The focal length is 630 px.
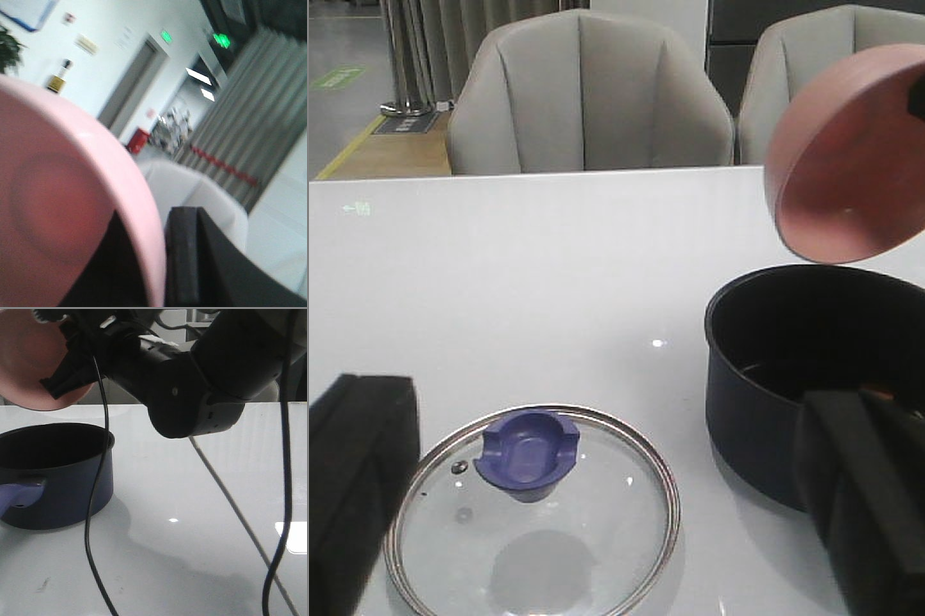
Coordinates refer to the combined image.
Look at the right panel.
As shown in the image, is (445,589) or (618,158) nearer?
(445,589)

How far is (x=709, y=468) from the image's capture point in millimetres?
420

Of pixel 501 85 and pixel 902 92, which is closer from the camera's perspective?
pixel 902 92

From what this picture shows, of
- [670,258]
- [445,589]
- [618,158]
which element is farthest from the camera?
[618,158]

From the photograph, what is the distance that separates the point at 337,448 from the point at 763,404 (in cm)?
29.5

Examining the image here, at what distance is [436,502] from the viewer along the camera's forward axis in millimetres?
400

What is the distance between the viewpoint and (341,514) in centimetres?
7.4

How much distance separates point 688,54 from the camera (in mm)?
1096

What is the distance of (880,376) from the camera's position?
47.2 centimetres

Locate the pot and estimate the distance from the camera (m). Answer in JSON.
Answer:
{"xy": [843, 372], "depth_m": 0.491}

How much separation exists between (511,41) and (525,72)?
54mm

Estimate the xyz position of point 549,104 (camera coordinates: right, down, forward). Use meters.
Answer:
(-0.121, -0.365, 1.117)

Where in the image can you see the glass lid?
(534, 514)

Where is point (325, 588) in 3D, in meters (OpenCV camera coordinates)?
(-0.032, 0.031, 0.071)

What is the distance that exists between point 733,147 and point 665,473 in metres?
0.79

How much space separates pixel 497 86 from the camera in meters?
1.06

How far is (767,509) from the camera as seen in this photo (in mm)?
392

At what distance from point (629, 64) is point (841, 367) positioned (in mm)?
794

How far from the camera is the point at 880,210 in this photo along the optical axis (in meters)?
0.39
